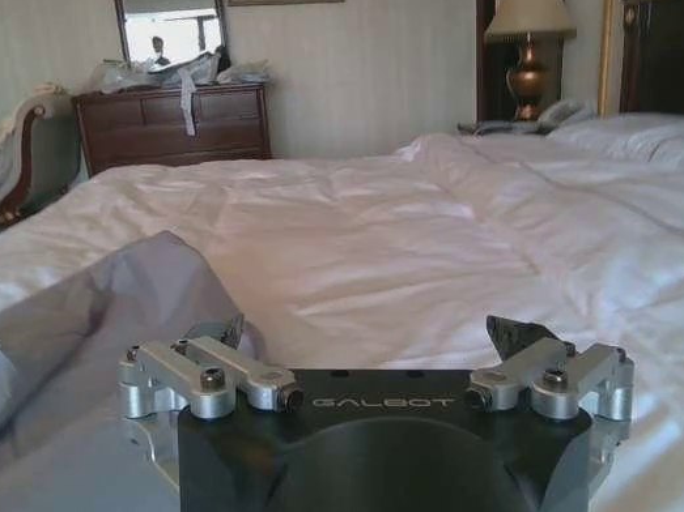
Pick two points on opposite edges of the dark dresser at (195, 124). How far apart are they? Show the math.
Actual size ≈ 114.6 cm
Edge pixels: (82, 135), (265, 118)
Size in pixels = sqrt((265 - 82)^2 + (135 - 118)^2) = 184 px
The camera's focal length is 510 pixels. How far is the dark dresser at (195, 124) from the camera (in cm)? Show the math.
Distance = focal length * actual size / size in pixels = 510 * 114.6 / 184 = 317.6 cm
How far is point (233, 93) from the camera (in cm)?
321.4
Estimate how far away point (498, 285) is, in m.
0.698
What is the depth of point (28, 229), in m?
1.137
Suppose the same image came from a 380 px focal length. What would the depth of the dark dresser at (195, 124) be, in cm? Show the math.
Distance = focal length * actual size / size in pixels = 380 * 114.6 / 184 = 236.7 cm
